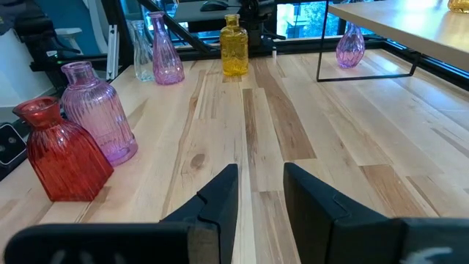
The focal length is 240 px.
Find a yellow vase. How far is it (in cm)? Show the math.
Location: (233, 34)
Edges: (233, 14), (234, 75)
Apparent size = sqrt((234 - 233)**2 + (75 - 14)**2) = 61 px
Physical size ~ 13.0 cm
Depth = focal length * physical size / apparent size = 240 * 13.0 / 61 = 51.1 cm
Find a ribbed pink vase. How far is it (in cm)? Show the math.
Location: (91, 105)
Edges: (67, 77), (136, 151)
Apparent size = sqrt((136 - 67)**2 + (151 - 77)**2) = 101 px
Physical size ~ 11.9 cm
Depth = focal length * physical size / apparent size = 240 * 11.9 / 101 = 28.3 cm
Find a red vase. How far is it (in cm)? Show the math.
Location: (72, 167)
Edges: (35, 99), (90, 200)
Apparent size = sqrt((90 - 35)**2 + (200 - 99)**2) = 115 px
Physical size ~ 11.8 cm
Depth = focal length * physical size / apparent size = 240 * 11.8 / 115 = 24.6 cm
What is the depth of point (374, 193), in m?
0.252
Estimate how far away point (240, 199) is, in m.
0.257
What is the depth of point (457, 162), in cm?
28.2
